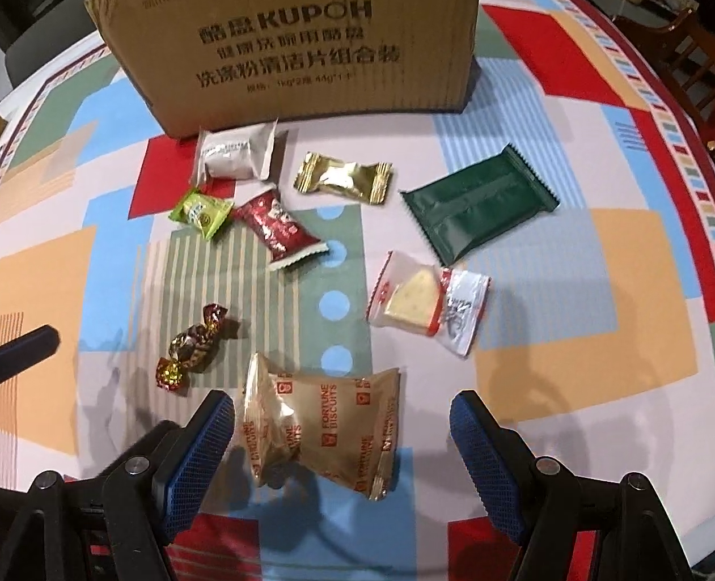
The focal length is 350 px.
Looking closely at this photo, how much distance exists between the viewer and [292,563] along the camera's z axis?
0.147m

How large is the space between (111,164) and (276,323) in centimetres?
23.6

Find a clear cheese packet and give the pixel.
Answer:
(428, 299)

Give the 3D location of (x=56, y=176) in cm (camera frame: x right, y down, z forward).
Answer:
(-33.1, -13.0, 26.4)

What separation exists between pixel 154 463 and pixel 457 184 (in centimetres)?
20.5

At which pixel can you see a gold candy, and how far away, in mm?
(343, 177), 210 mm

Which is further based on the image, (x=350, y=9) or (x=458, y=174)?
(x=458, y=174)

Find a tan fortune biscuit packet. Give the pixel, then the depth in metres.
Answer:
[331,427], 0.142 metres

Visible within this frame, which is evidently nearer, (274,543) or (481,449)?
(481,449)

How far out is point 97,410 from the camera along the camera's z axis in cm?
18.4

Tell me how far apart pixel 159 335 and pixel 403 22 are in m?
0.242

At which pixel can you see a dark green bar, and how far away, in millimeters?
(476, 208), 195 millimeters

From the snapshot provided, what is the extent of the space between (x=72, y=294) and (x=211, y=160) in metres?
0.161

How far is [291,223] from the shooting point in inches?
7.58

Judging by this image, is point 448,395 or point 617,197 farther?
point 617,197

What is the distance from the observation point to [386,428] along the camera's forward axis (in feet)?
0.523

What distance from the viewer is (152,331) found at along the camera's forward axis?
0.198 m

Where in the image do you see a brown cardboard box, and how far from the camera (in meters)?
(292, 21), 0.154 meters

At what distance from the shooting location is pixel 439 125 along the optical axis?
0.229 meters

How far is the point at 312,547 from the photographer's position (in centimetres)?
15.0

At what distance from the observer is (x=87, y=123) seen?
0.287 m

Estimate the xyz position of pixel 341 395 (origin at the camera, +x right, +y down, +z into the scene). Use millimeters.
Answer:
(-7, 46, 149)
